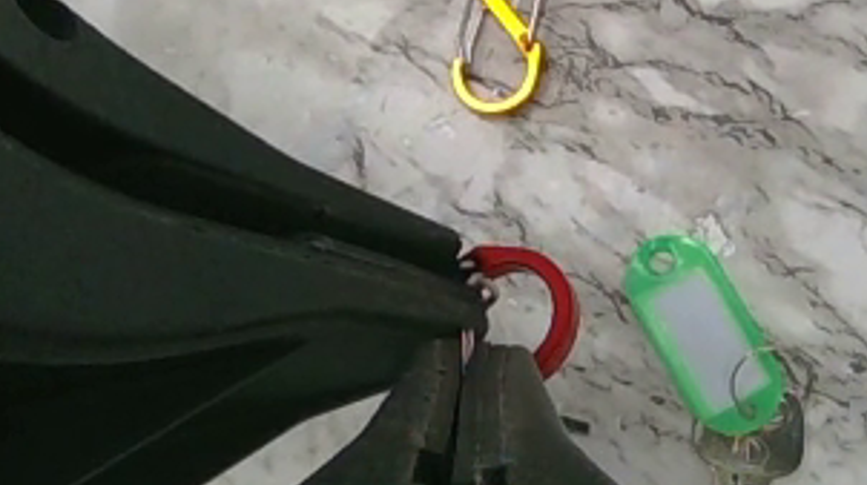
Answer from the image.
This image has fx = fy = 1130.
Is the green-tagged key less broad than 41 millimetres?
Answer:
Yes
If the camera stays put, does the green-tagged key need to go right or left to end up horizontally centred?
Answer:
left
